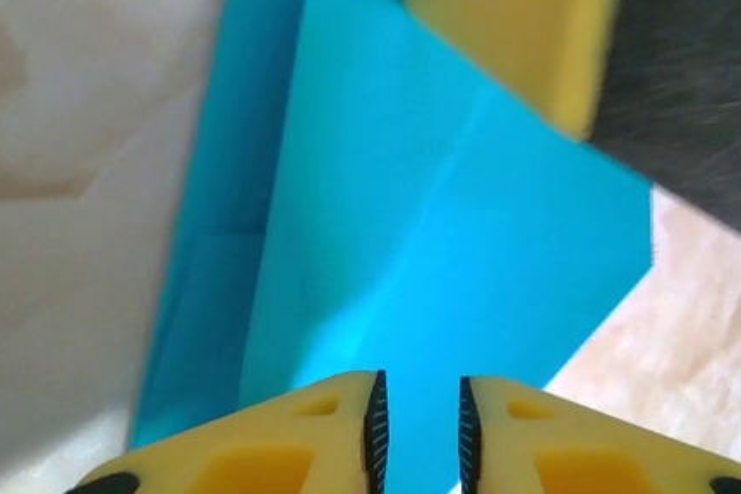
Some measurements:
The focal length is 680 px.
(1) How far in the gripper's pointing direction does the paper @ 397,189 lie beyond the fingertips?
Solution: 3.8 centimetres
